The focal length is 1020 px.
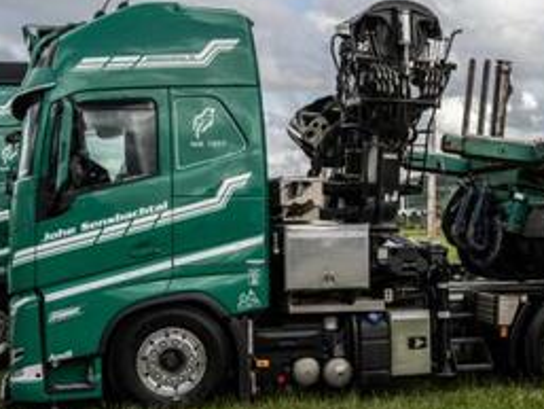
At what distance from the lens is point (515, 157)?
10.7 metres

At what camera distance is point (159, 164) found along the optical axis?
9.24 metres

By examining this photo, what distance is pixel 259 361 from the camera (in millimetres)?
9394

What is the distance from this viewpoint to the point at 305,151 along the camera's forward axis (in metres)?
11.0

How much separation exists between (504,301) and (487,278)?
0.95m

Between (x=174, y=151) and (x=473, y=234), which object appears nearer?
(x=174, y=151)

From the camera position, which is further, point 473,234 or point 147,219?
point 473,234

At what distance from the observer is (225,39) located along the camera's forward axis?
31.1 feet

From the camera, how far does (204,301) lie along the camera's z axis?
9.28 meters

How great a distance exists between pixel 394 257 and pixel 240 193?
5.54 feet

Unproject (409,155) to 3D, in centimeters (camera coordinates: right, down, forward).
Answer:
(143, -51, 1050)

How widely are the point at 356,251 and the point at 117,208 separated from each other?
2227 mm

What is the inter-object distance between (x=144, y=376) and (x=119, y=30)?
3.10 meters

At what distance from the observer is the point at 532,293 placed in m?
10.2

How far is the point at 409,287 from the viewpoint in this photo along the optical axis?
10074 mm

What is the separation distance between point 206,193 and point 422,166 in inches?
104

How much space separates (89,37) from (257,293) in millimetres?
2736

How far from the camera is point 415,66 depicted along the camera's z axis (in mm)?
10188

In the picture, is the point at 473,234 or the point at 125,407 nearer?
the point at 125,407

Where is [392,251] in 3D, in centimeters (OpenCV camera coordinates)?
(118, 45, 987)

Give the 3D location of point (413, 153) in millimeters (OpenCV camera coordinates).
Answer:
(1492, -535, 10633)
